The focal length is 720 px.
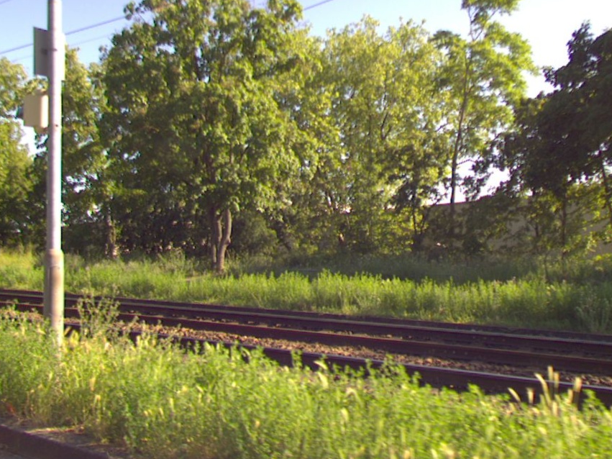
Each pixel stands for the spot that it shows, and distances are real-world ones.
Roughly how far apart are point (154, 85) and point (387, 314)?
1326cm

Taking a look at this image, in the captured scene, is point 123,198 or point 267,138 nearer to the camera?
point 267,138

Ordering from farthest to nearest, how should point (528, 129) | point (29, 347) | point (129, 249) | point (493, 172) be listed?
point (129, 249) → point (493, 172) → point (528, 129) → point (29, 347)

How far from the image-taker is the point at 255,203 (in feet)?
80.0

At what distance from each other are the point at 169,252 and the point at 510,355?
32378 mm

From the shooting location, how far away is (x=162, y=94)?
74.4ft

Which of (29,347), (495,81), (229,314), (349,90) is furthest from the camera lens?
(349,90)

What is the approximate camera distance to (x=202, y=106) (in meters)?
23.2

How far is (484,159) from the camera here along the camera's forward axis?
33.8 meters

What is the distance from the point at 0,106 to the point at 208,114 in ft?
92.5

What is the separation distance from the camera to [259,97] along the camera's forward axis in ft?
78.8

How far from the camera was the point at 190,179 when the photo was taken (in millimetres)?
25937

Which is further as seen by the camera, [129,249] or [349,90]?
[349,90]

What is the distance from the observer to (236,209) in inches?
1017

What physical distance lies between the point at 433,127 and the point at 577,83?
856 inches

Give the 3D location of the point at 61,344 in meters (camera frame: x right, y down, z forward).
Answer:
(-3.77, 1.73, 11.12)

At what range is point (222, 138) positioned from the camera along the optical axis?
75.2 feet

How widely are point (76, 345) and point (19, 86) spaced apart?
4000 centimetres

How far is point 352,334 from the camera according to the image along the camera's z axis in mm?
12296

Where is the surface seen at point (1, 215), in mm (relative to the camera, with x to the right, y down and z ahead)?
(-19997, -880, 47220)

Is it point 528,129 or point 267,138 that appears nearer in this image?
point 267,138

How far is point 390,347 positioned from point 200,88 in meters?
16.0

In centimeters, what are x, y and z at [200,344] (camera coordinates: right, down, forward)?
(-168, 178, 1146)
